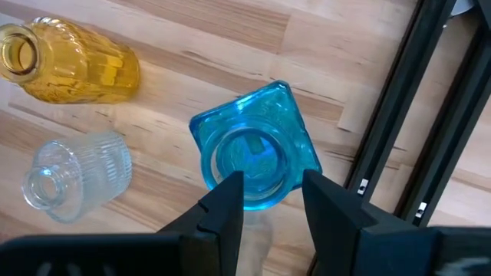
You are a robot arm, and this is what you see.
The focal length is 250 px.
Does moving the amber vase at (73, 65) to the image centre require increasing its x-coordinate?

yes

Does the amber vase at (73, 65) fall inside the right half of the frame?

no

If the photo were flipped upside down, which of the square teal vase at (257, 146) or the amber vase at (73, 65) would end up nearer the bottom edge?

the amber vase

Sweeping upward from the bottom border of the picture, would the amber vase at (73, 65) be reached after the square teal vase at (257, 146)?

yes

